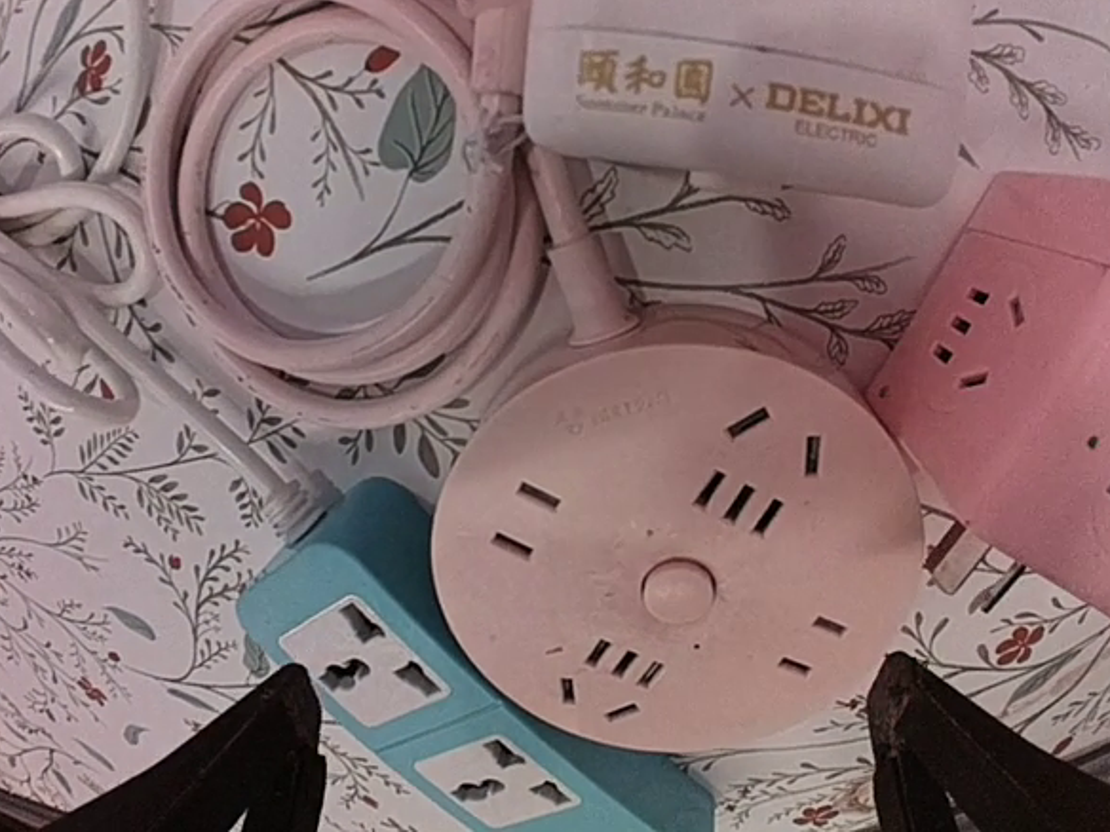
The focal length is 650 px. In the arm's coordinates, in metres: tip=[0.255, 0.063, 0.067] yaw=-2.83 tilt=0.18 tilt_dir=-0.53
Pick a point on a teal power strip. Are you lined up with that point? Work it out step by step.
Teal power strip: pixel (432, 709)
Where the gripper would land: (612, 593)
Offset right in the picture: about -0.044 m
Offset up in the picture: about -0.041 m
Picture right, in the arm's axes = (cos(yaw), sin(yaw)) = (cos(-2.83), sin(-2.83)) = (-0.952, -0.307)
Picture up, in the arm's axes = (-sin(yaw), cos(yaw)) = (0.307, -0.952)
Move = offset right * picture right + offset up * picture up = -0.044 * (-0.952, -0.307) + (-0.041) * (0.307, -0.952) = (0.029, 0.053) m
Goal = tip + move = (0.255, 0.063) + (0.029, 0.053) = (0.284, 0.116) m
Distance to move = sqrt(0.029^2 + 0.053^2) = 0.060 m
Lined up (within 0.02 m)? 0.060 >= 0.02, so no
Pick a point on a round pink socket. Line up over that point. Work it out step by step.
Round pink socket: pixel (679, 548)
Where the gripper would land: (612, 593)
Offset right in the picture: about 0.013 m
Offset up in the picture: about 0.011 m
Picture right, in the arm's axes = (cos(yaw), sin(yaw)) = (cos(-2.83), sin(-2.83)) = (-0.952, -0.307)
Picture up, in the arm's axes = (-sin(yaw), cos(yaw)) = (0.307, -0.952)
Move = offset right * picture right + offset up * picture up = 0.013 * (-0.952, -0.307) + 0.011 * (0.307, -0.952) = (-0.009, -0.014) m
Goal = tip + move = (0.255, 0.063) + (-0.009, -0.014) = (0.246, 0.049) m
Distance to move = sqrt((-0.009)^2 + (-0.014)^2) = 0.017 m
Already lined up (within 0.02 m)? 0.017 < 0.02, so yes
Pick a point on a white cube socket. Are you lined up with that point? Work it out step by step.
White cube socket: pixel (746, 54)
Where the gripper would land: (612, 593)
Offset right in the picture: about 0.018 m
Offset up in the picture: about 0.092 m
Picture right, in the arm's axes = (cos(yaw), sin(yaw)) = (cos(-2.83), sin(-2.83)) = (-0.952, -0.307)
Picture up, in the arm's axes = (-sin(yaw), cos(yaw)) = (0.307, -0.952)
Move = offset right * picture right + offset up * picture up = 0.018 * (-0.952, -0.307) + 0.092 * (0.307, -0.952) = (0.011, -0.093) m
Goal = tip + move = (0.255, 0.063) + (0.011, -0.093) = (0.266, -0.030) m
Distance to move = sqrt(0.011^2 + (-0.093)^2) = 0.094 m
Lined up (within 0.02 m)? 0.094 >= 0.02, so no
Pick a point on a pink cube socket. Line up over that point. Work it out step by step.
Pink cube socket: pixel (1059, 424)
Where the gripper would land: (612, 593)
Offset right in the picture: about 0.065 m
Offset up in the picture: about 0.047 m
Picture right, in the arm's axes = (cos(yaw), sin(yaw)) = (cos(-2.83), sin(-2.83)) = (-0.952, -0.307)
Picture up, in the arm's axes = (-sin(yaw), cos(yaw)) = (0.307, -0.952)
Move = offset right * picture right + offset up * picture up = 0.065 * (-0.952, -0.307) + 0.047 * (0.307, -0.952) = (-0.047, -0.065) m
Goal = tip + move = (0.255, 0.063) + (-0.047, -0.065) = (0.208, -0.002) m
Distance to move = sqrt((-0.047)^2 + (-0.065)^2) = 0.080 m
Already lined up (within 0.02 m)? 0.080 >= 0.02, so no
